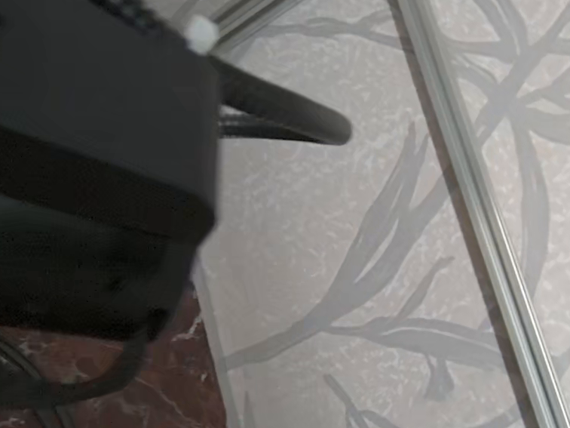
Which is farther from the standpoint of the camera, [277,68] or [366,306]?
[277,68]

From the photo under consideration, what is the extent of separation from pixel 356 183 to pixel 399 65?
14.2 centimetres

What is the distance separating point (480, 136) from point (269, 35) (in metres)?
0.326

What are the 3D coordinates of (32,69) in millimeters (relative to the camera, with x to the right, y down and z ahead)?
(-41, -22, 106)

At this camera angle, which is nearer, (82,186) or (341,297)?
(82,186)

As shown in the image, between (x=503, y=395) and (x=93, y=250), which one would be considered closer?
(x=93, y=250)

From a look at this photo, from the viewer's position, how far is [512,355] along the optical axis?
498 mm

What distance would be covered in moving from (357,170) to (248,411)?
1.072 ft

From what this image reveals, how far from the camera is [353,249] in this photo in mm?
628

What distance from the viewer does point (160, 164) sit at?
112mm

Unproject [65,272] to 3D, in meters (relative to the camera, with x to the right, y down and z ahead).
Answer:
(-0.042, 0.012, 0.118)

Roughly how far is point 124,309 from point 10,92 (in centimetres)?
4.6

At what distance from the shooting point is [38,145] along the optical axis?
0.333ft

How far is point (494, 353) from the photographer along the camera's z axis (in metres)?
0.510

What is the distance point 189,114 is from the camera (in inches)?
4.81

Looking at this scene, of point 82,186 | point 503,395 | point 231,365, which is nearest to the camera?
point 82,186

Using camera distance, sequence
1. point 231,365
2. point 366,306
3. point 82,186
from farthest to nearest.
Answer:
point 231,365
point 366,306
point 82,186

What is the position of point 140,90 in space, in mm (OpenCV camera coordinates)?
(-27, -22, 118)

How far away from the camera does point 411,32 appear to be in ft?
1.909

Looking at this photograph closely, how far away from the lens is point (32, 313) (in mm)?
122

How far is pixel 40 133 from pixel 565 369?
1.690 feet

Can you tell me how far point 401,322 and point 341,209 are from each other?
0.502 feet

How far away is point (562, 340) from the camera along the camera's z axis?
470 mm
